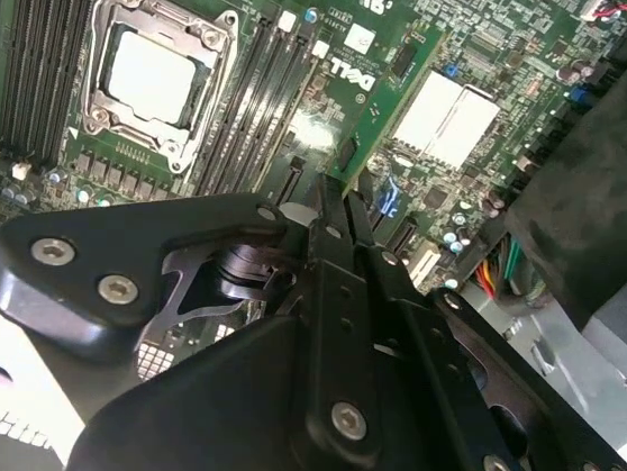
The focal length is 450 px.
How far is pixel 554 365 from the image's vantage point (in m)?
0.215

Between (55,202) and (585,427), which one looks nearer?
(585,427)

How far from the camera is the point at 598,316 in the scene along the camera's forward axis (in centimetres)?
17.4

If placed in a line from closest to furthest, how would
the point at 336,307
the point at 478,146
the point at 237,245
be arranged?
the point at 336,307, the point at 237,245, the point at 478,146

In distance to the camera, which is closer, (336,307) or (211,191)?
(336,307)

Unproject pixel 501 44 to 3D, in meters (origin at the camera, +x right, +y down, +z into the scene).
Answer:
(0.100, -0.101, 0.234)

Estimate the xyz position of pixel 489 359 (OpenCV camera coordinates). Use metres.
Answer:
(0.042, 0.030, 0.109)

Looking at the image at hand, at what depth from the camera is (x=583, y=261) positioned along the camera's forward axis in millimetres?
190

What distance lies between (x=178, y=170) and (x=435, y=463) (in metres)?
0.244

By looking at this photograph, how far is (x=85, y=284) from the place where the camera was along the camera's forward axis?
71 mm

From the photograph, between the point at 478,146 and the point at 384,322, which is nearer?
the point at 384,322

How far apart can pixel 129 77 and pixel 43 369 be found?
21.7 cm

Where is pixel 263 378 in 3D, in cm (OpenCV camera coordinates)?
(-0.8, 2.4, 7.5)

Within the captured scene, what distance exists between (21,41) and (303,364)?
10.47 inches

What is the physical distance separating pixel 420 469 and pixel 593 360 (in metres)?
0.165

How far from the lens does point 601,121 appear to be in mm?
214

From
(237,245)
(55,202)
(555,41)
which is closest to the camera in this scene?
(237,245)

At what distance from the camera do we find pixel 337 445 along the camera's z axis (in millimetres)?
61

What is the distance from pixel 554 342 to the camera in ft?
0.724

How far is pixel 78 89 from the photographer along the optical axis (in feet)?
0.841

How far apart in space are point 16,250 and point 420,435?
7.4cm

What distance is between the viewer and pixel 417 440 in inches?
2.98

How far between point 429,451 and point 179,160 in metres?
0.239
